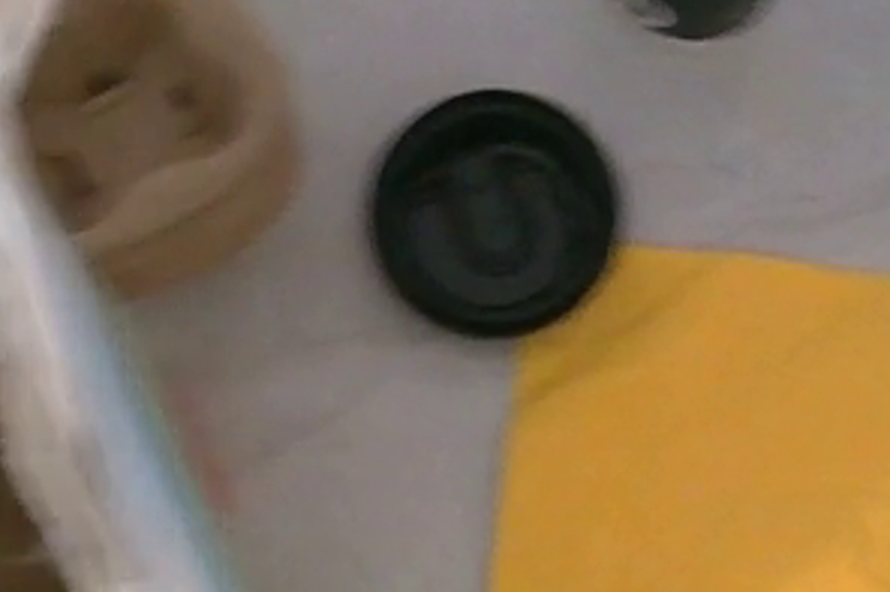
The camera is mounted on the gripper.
Input: How wide does the loose black lid located at (494, 208) measure? [millimetres] Format: JSON
Output: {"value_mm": 87}
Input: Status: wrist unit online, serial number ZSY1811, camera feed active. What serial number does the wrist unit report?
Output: The wrist unit reports serial number ZSY1811.
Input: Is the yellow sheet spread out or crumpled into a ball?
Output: It is spread out mostly flat.
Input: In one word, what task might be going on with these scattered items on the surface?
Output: Tidying
Input: Depth reading at the loose black lid located at (494, 208)? [millimetres] Format: JSON
Output: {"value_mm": 428}
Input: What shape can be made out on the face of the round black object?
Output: A curved, U-like shape can be made out on it.
